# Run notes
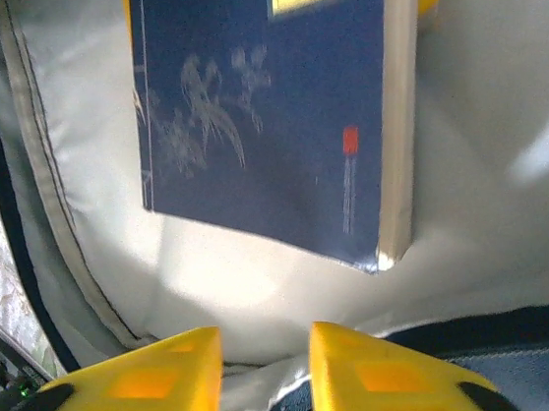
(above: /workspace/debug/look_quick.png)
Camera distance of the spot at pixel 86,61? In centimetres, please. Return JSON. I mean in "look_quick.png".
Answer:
{"estimate_cm": 20.1}
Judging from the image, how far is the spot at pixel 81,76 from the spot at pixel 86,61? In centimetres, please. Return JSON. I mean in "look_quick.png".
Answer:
{"estimate_cm": 0.9}
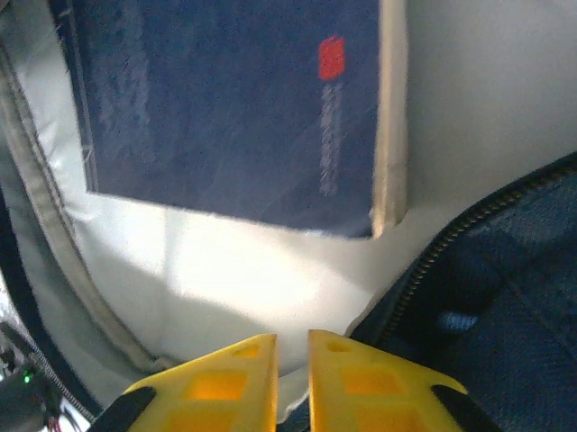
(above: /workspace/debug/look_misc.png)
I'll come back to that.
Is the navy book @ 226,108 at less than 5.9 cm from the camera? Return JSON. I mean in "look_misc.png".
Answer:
{"estimate": false}
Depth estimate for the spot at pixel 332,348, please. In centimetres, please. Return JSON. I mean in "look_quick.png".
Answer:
{"estimate_cm": 7.8}
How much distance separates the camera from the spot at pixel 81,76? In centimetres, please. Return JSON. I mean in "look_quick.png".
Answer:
{"estimate_cm": 20.5}
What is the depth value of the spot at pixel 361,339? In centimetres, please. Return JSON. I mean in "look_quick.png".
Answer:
{"estimate_cm": 8.2}
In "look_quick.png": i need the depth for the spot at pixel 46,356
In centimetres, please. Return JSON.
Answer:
{"estimate_cm": 35.1}
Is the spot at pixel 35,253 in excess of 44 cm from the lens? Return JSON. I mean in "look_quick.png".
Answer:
{"estimate": false}
